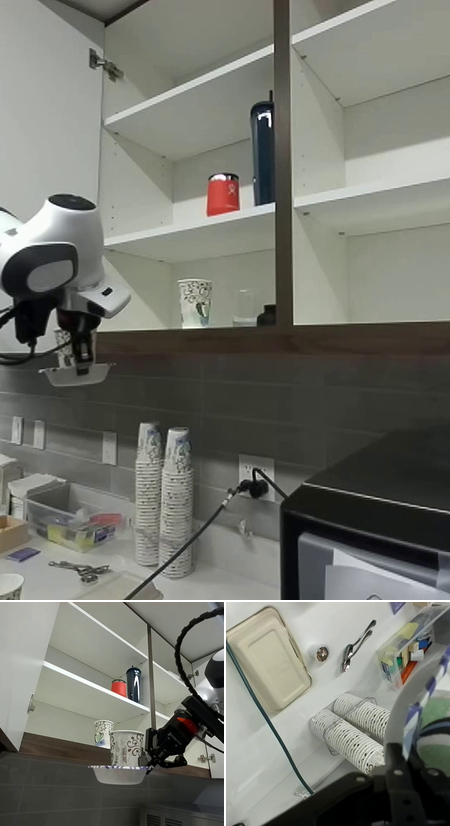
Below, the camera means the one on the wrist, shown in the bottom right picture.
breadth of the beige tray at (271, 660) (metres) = 0.14
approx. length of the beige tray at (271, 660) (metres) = 0.22
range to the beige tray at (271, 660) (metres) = 0.62
